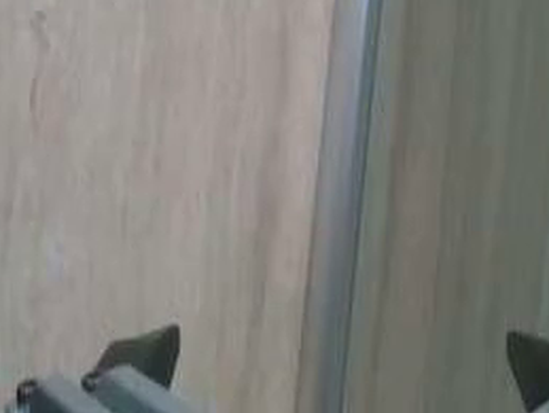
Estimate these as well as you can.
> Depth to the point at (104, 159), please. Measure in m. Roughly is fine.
The point at (104, 159) sits about 0.53 m away.
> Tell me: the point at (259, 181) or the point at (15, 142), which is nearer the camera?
That would be the point at (15, 142).
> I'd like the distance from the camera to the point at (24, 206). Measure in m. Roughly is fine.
That's 0.48 m.
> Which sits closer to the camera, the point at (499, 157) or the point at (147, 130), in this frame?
The point at (147, 130), it seems.
